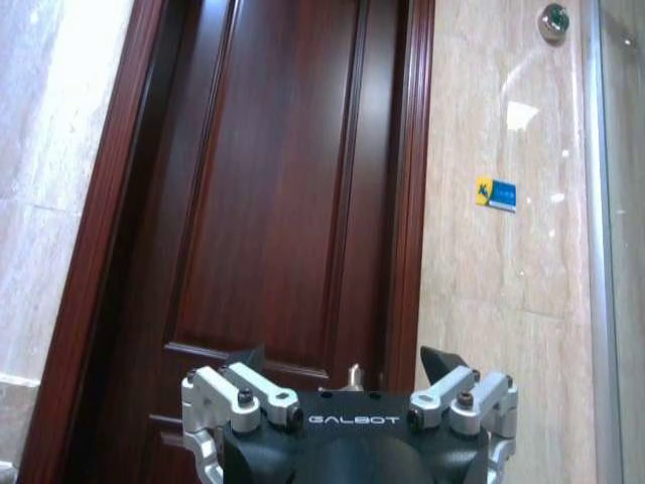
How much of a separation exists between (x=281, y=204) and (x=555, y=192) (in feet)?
2.58

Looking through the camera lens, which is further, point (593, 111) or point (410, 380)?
point (593, 111)

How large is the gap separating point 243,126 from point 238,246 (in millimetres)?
273

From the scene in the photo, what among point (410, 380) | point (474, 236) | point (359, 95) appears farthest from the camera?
point (359, 95)

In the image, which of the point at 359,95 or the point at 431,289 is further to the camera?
the point at 359,95

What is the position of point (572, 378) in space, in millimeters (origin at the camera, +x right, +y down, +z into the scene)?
(625, 251, 845)

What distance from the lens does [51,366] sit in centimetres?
68.2

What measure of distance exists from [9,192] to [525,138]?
52.62 inches

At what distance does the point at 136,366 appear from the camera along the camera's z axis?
0.81 m

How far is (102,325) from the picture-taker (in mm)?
758

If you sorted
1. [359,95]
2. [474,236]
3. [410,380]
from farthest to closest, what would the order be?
[359,95] → [474,236] → [410,380]

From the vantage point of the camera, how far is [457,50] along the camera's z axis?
98.2 cm

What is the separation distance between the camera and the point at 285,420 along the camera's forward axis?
12.8cm

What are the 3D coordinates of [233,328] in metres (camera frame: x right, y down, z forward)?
(-0.252, 0.157, 0.860)

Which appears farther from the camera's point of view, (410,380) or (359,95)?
(359,95)

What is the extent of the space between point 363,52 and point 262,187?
18.40 inches

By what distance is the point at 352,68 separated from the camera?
3.423 feet

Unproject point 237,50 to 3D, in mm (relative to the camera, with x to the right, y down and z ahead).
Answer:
(-283, -454, 1004)

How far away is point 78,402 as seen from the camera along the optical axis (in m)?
0.70

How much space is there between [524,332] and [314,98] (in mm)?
766

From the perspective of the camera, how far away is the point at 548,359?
2.776 ft

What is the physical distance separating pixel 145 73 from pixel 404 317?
80.4 cm

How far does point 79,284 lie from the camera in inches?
28.38
